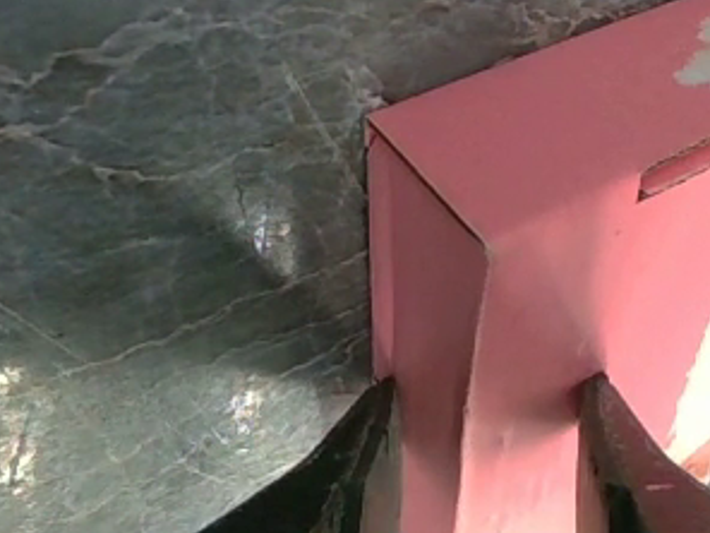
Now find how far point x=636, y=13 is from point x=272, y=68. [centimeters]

5.7 centimeters

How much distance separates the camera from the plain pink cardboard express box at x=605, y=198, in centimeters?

10.5 centimeters

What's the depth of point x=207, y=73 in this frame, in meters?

0.097 meters

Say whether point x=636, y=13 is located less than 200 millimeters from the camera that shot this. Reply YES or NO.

YES

